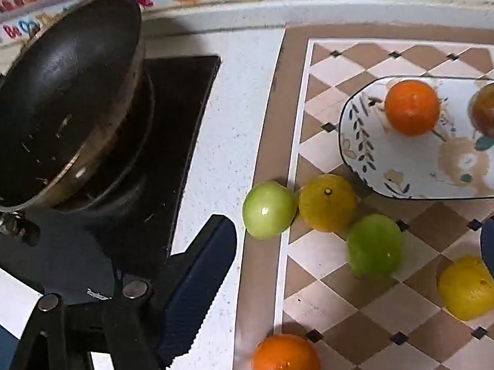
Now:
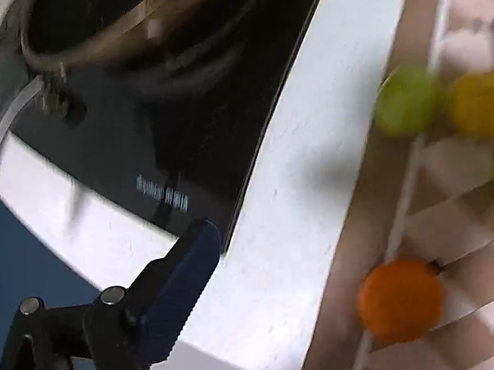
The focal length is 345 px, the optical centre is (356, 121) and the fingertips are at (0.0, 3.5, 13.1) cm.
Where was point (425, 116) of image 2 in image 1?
[286, 219]
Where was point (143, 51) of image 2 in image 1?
[71, 196]
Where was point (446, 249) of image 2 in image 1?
[320, 321]
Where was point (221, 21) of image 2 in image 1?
[124, 162]
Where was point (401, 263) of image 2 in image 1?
[284, 336]
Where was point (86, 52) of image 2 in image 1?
[31, 201]
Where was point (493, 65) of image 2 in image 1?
[342, 162]
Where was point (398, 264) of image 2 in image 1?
[281, 337]
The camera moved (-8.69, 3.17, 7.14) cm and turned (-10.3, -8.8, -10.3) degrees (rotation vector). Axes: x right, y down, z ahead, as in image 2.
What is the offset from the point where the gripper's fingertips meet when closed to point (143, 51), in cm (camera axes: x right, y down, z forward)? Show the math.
In image 1: (71, 196)
Lens distortion: too large to triangulate
Depth by eye ≈ 23.9 cm
Right of the camera ≈ -17.5 cm
Down from the camera ≈ -5.7 cm
From the fingertips = (right, down, depth) - fingertips = (-17.5, -5.7, 23.9) - (0.0, 3.5, 13.1) = (-17.5, -9.2, 10.8) cm
If I closed now, would that point be between the fingertips? no
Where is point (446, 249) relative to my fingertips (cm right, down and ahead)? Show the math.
In image 1: (320, 321)
Lens distortion: too large to triangulate
Depth by eye ≈ 25.2 cm
Right of the camera ≈ 7.0 cm
Down from the camera ≈ 10.0 cm
From the fingertips = (right, down, depth) - fingertips = (7.0, 10.0, 25.2) - (0.0, 3.5, 13.1) = (7.0, 6.5, 12.1) cm
If I closed now, would that point be between the fingertips? no
